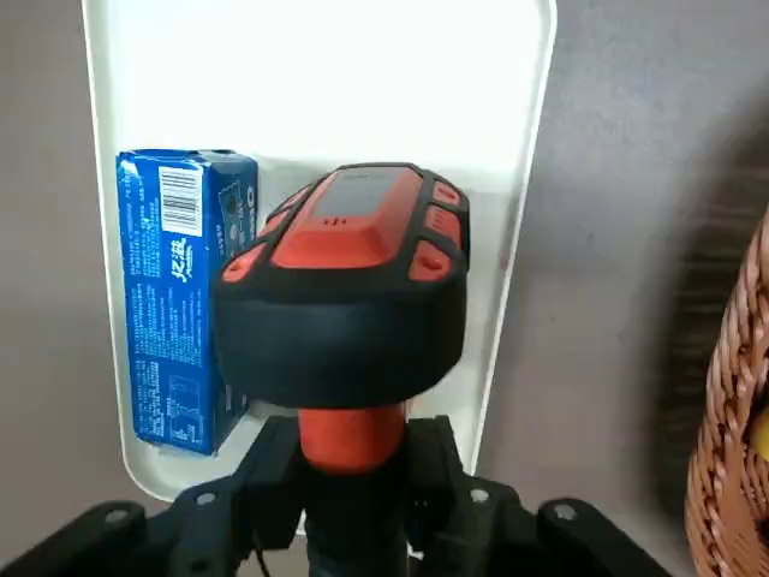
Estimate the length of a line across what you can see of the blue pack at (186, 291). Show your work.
Real size ≈ 17.6 cm
Edge pixels: (186, 149), (186, 450)
Apparent size = 450 − 149 = 301 px
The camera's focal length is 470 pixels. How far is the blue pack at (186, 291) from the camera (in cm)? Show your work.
Depth = focal length × real size / apparent size = 470 × 17.6 / 301 = 27.5 cm
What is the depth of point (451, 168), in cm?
26.1
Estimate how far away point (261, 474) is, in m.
0.11
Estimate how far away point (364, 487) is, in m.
0.11
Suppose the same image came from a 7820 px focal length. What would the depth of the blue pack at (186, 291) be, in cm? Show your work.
Depth = focal length × real size / apparent size = 7820 × 17.6 / 301 = 457.2 cm
